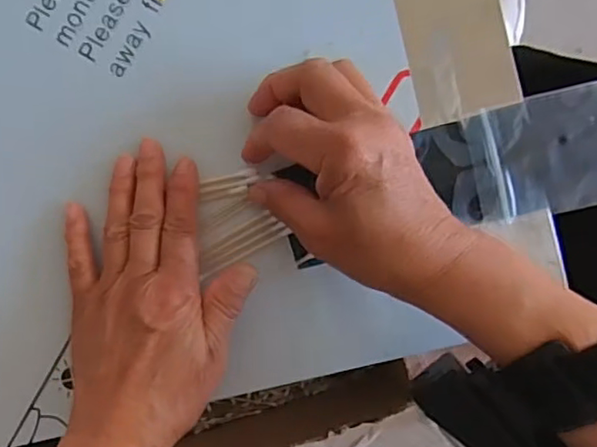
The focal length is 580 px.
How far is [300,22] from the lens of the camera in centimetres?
34.9

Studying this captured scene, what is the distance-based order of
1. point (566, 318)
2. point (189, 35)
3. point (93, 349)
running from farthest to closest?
1. point (189, 35)
2. point (93, 349)
3. point (566, 318)

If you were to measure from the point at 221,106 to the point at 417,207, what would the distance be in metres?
0.131

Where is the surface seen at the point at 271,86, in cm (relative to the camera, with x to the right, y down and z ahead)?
(-1.6, -7.4, 32.0)

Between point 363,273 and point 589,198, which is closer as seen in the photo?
point 363,273

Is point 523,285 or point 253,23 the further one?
point 253,23

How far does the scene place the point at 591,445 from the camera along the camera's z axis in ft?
0.843

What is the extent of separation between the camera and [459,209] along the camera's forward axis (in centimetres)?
35.4

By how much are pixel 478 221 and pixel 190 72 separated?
18.8 cm

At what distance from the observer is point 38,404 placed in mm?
327

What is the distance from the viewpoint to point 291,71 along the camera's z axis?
0.310m

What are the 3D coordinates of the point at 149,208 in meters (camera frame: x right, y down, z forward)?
(-0.084, -0.008, 0.313)

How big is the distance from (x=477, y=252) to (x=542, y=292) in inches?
1.22

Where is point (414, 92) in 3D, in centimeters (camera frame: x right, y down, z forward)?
(6.4, -7.4, 35.3)

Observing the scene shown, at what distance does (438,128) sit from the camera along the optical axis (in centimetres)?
35.4

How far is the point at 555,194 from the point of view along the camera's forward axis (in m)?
0.356

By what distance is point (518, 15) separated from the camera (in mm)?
778

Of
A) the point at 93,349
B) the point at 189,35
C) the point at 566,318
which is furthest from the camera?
the point at 189,35

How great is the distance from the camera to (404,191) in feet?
0.925

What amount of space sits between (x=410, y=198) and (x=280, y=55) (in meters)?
0.126

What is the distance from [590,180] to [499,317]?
13.0 centimetres

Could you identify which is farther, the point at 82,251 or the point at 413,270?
the point at 82,251

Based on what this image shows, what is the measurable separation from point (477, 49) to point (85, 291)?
0.261 m
